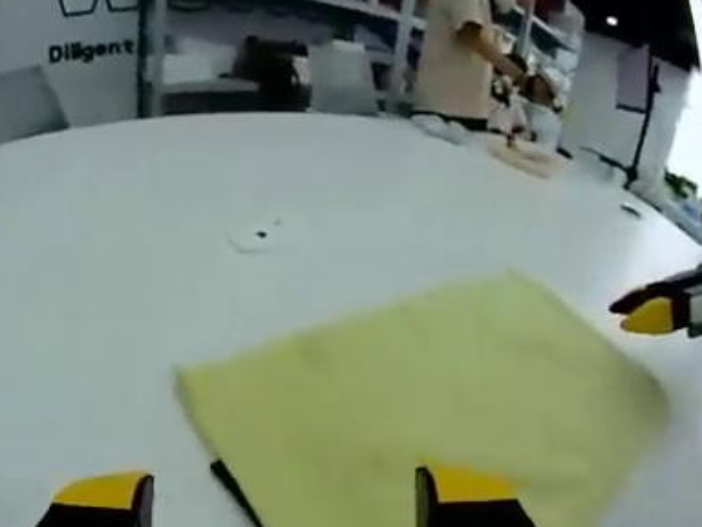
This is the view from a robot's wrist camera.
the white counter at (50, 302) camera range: 0.226 m
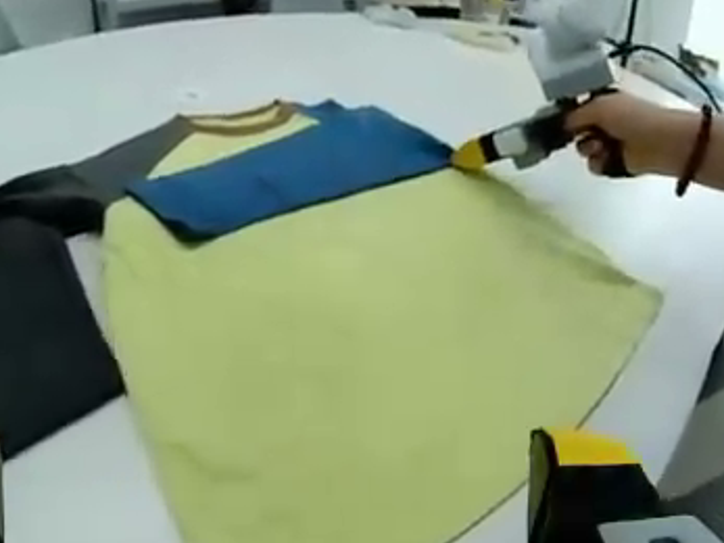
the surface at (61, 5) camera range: 1.683 m
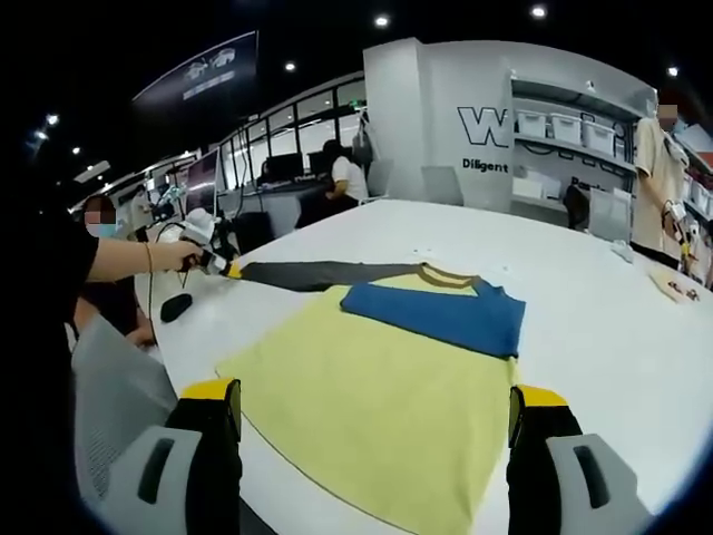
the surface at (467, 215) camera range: 0.880 m
